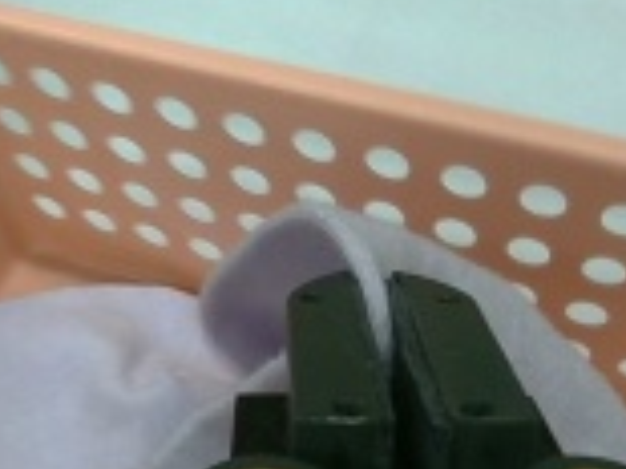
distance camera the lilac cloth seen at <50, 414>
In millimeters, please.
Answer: about 197 millimeters
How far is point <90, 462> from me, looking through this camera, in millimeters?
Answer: about 190 millimeters
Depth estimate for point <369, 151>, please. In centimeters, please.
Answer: about 17.0 centimeters
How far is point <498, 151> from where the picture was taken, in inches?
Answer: about 6.2 inches
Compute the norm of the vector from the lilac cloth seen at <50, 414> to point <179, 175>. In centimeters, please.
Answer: about 6.2 centimeters
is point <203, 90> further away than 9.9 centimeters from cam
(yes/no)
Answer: yes
